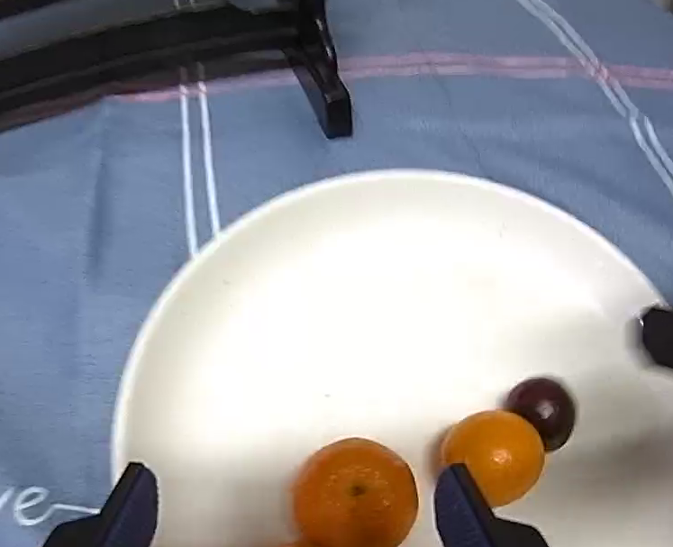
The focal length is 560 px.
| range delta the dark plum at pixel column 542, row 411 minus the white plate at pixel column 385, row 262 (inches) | -2.2 |
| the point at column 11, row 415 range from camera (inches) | 8.3 |
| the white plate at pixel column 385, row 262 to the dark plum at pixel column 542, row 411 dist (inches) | 4.0 |
